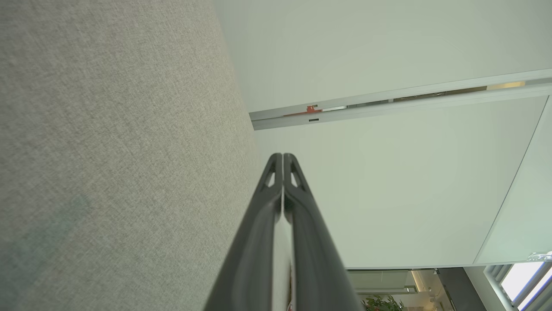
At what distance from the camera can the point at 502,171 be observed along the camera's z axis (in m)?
0.761

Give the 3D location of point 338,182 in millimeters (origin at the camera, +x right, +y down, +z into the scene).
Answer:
(260, 153, 887)

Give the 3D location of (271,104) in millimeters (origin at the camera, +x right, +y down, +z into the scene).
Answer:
(-17, -149, 738)

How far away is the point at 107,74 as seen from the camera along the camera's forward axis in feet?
0.476

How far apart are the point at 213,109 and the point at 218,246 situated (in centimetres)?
17.5

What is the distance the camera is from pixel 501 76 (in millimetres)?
589

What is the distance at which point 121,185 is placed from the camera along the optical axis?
0.147m

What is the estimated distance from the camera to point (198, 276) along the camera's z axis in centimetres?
21.3

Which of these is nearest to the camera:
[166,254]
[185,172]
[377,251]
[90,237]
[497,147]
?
[90,237]

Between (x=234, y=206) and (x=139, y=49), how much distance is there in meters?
0.221

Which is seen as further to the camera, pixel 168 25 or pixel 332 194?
pixel 332 194

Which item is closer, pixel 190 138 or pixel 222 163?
pixel 190 138

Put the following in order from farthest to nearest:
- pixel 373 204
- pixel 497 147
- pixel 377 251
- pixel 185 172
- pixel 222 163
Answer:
pixel 377 251 > pixel 373 204 > pixel 497 147 > pixel 222 163 > pixel 185 172

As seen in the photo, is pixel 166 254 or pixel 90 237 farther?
pixel 166 254

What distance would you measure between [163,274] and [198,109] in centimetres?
16.9

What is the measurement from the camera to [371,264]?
116.1 cm

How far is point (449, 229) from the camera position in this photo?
957mm

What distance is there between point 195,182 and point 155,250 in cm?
7.5

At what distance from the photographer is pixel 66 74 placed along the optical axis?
0.395ft

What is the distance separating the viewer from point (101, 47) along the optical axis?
14.2 cm

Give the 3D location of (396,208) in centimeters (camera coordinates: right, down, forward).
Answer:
(53.8, 27.9, 92.9)

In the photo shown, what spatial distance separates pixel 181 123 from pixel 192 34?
0.120 m

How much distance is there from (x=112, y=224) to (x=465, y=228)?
1318 millimetres
